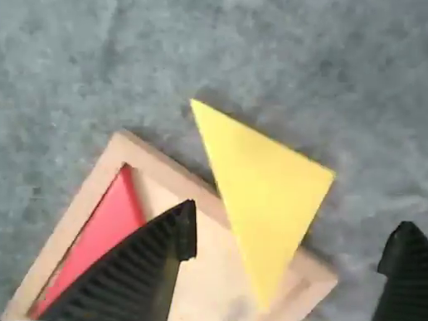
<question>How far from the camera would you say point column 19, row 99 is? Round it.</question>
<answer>~18 cm</answer>
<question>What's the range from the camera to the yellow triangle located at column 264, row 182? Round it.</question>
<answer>~18 cm</answer>
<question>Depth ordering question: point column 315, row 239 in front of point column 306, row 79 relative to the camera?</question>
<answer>No</answer>
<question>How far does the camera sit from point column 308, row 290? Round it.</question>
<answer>~20 cm</answer>
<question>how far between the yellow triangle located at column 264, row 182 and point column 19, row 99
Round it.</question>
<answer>~12 cm</answer>
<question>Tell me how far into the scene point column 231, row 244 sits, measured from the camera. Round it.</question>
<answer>~19 cm</answer>
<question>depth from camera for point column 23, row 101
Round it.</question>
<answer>~18 cm</answer>
